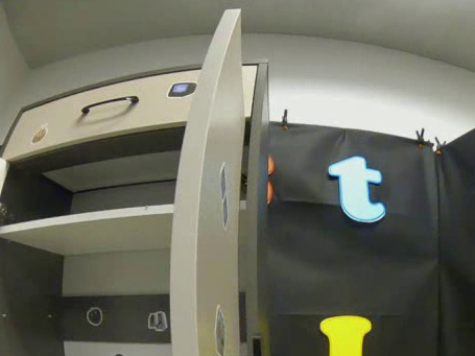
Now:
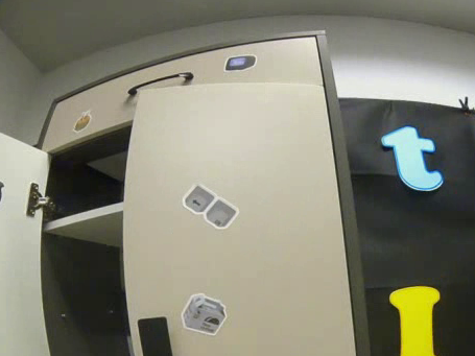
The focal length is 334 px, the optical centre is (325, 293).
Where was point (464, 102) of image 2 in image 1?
[419, 134]
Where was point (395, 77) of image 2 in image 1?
[355, 107]
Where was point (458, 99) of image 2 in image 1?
[415, 130]
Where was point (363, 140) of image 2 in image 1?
[310, 168]
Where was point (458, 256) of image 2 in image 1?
[394, 288]
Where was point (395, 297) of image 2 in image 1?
[325, 325]
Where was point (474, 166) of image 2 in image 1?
[420, 199]
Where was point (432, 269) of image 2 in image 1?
[365, 300]
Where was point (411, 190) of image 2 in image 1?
[352, 220]
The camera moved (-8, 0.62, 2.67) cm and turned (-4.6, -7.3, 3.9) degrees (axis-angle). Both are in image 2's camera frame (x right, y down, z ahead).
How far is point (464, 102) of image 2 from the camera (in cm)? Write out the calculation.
Same point in image 1: (419, 134)
Lens distortion: too large to triangulate
Depth by eye ≈ 115.2 cm
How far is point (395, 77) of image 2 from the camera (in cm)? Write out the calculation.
Same point in image 1: (355, 107)
Lens distortion: too large to triangulate
Depth by eye ≈ 111.7 cm
